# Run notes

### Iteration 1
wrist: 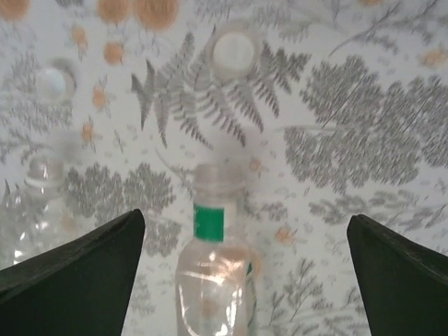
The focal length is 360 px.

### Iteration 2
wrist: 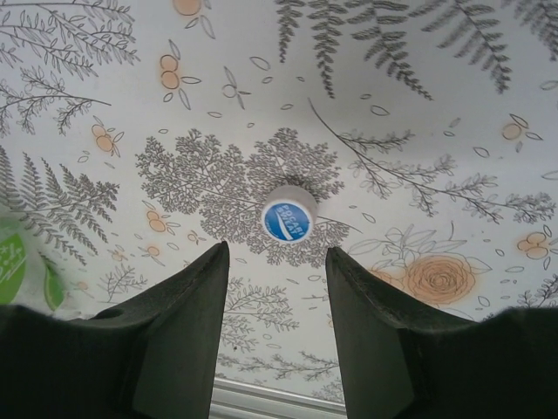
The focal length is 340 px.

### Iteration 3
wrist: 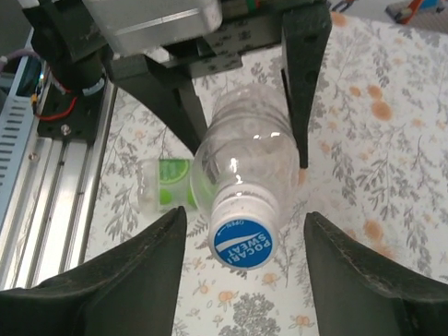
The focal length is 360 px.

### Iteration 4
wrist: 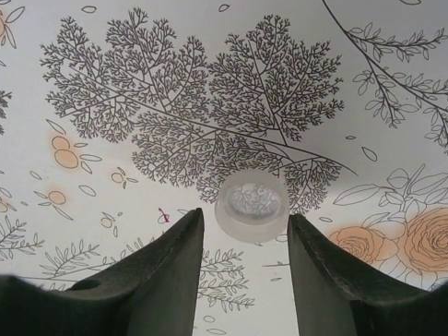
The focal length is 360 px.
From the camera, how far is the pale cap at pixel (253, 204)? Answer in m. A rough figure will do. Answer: 0.17
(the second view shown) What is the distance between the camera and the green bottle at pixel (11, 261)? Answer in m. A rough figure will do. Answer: 0.23
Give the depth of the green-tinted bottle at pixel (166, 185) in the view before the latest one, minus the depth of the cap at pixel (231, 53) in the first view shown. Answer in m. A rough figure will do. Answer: 0.11
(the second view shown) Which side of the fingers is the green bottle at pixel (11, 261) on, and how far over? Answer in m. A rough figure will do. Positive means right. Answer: -0.18
